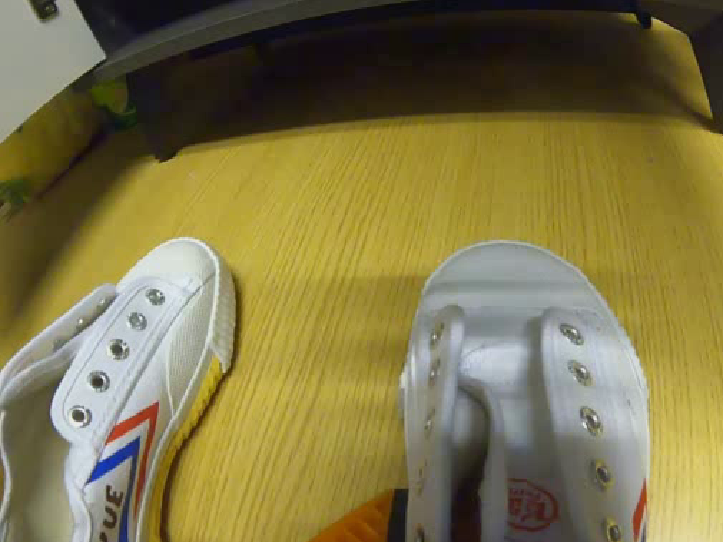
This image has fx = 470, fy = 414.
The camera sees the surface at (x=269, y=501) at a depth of 0.17 m.
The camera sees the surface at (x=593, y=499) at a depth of 0.09 m.
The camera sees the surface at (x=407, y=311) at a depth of 0.21 m.
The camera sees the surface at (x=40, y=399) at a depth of 0.15 m.
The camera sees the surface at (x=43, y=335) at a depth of 0.16 m.
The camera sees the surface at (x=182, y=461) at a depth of 0.19 m.
